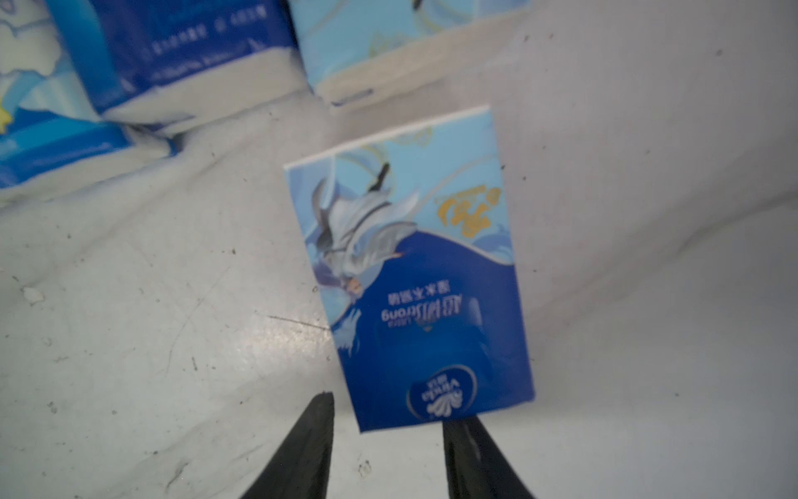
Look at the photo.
(1) Measure longest side of the blue pack at (409, 267). In cm, please. Tell me briefly.
Solution: Roughly 7.0 cm at its longest.
(2) will need to grip the blue pack at (409, 267), how wide is it
In cm, please. Tell me briefly.
Solution: roughly 4.8 cm
(3) How far is the blue pack at (409, 267) from where the picture was taken? In cm, please. Tell me briefly.
Solution: About 6.7 cm.
